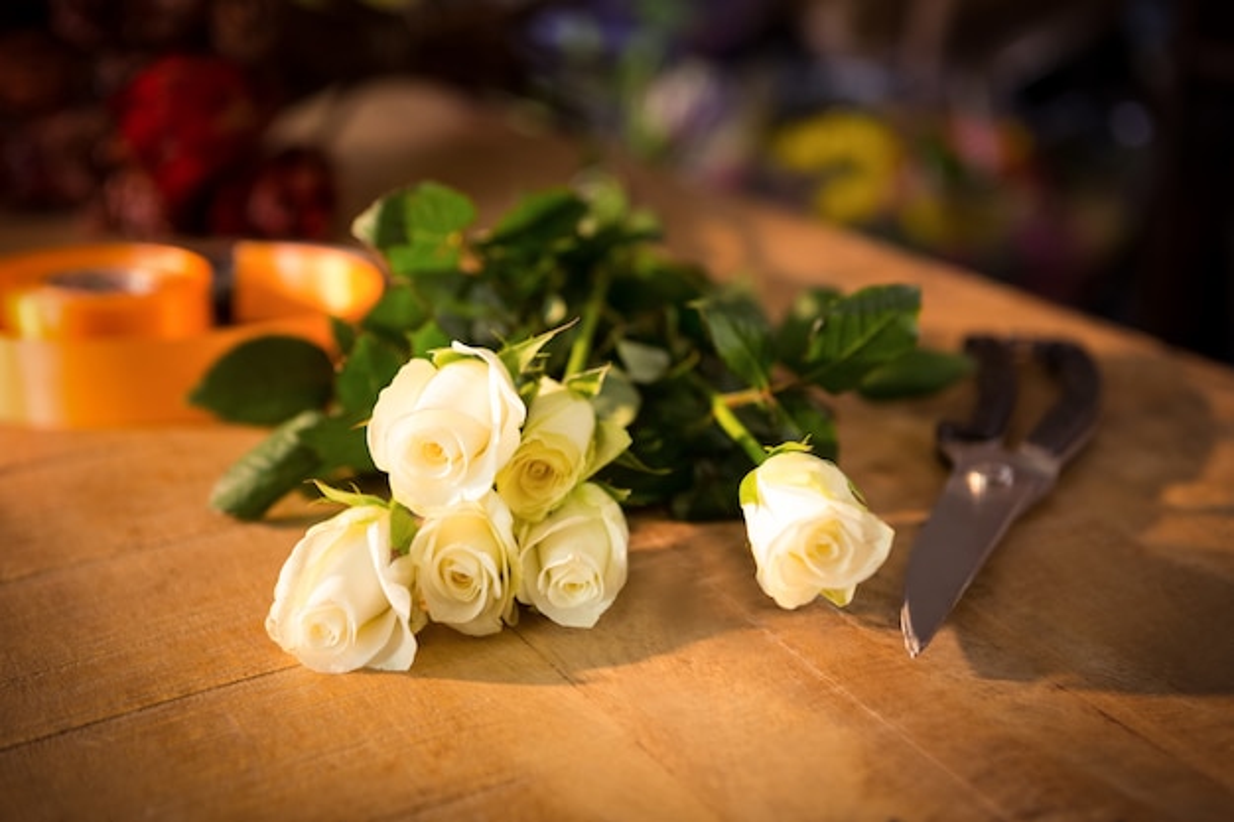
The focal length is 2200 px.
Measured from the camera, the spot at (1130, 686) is 666mm away.
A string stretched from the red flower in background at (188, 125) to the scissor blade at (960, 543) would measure 494mm.
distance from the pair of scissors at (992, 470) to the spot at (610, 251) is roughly 187mm
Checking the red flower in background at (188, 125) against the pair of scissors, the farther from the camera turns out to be the red flower in background.
